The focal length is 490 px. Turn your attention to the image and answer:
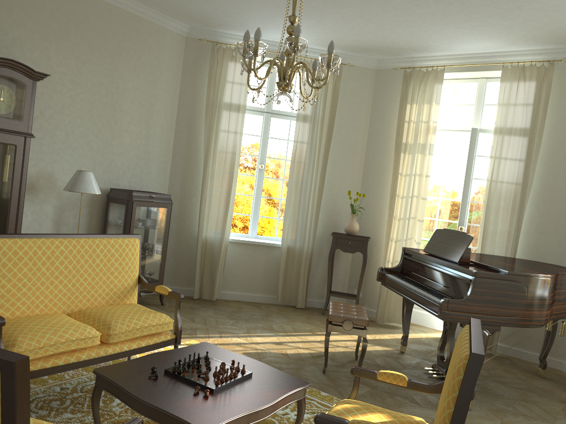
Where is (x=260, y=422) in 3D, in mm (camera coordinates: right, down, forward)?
(-157, 1443, 3355)

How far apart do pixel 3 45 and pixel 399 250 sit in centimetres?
507

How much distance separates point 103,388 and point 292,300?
438cm

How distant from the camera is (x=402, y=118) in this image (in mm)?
6556

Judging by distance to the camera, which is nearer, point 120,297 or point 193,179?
point 120,297

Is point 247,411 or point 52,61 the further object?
point 52,61

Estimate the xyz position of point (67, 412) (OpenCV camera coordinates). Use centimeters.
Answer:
(-139, 129, 317)

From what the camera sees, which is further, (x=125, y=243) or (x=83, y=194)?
(x=83, y=194)

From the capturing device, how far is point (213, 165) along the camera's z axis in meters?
6.55

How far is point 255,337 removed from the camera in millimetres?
5291

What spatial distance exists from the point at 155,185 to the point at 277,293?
7.23ft

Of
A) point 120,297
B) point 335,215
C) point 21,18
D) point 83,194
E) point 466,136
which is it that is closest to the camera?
point 120,297

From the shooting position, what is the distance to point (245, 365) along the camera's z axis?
287 cm

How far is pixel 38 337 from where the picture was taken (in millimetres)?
2901

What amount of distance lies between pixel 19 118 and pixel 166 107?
2194 mm

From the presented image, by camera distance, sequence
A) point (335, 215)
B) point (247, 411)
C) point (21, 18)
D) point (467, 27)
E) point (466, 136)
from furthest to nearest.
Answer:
point (335, 215), point (466, 136), point (467, 27), point (21, 18), point (247, 411)

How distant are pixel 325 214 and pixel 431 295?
2844 mm

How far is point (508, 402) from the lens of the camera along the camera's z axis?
4.33m

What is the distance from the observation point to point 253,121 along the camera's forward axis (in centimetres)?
708

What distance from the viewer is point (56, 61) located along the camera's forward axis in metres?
5.21

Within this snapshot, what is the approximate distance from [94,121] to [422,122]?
160 inches

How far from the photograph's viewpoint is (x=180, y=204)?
263 inches

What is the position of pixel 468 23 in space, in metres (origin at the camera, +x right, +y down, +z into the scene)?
(1.96, -1.99, 5.17)
